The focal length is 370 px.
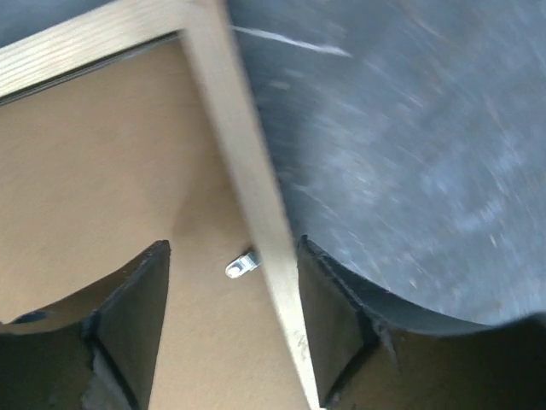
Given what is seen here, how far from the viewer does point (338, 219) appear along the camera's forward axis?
0.563ft

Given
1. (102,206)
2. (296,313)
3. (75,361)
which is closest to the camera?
(75,361)

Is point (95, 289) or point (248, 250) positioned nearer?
point (95, 289)

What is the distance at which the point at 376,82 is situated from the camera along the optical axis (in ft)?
0.500

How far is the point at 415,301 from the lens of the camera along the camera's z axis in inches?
7.35

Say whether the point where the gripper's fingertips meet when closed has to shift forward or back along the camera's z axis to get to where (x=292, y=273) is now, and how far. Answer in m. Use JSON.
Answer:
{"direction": "forward", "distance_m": 0.025}

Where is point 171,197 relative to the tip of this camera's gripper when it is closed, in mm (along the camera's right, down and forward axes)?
(-29, -21, 12)

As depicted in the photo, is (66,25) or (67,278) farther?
(67,278)

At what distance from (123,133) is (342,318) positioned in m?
0.117

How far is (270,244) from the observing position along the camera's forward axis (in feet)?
0.554

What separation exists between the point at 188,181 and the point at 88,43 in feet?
0.223

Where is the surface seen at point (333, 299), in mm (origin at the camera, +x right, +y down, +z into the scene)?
(15, 24, 94)

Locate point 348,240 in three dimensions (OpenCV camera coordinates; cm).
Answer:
(3.4, 1.6, 17.5)

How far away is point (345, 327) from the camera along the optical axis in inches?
3.33

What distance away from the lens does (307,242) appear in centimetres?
14.0

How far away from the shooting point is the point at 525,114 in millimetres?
159

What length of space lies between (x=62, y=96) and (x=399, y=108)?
139 millimetres

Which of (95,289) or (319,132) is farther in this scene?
(319,132)

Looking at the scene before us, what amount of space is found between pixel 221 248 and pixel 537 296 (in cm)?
15.2

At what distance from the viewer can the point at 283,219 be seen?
168mm

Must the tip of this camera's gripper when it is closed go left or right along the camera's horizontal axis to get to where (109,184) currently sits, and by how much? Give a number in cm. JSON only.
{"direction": "left", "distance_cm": 5.6}

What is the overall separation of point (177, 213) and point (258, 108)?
5.8 cm

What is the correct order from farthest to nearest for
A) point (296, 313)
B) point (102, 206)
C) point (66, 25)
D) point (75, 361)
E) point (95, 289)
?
1. point (296, 313)
2. point (102, 206)
3. point (66, 25)
4. point (95, 289)
5. point (75, 361)

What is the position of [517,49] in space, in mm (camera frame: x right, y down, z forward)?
(93, -60, 150)

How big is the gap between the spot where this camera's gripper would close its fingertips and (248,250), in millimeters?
21

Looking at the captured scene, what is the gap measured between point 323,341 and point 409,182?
0.295 ft

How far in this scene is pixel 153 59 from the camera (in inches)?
5.71
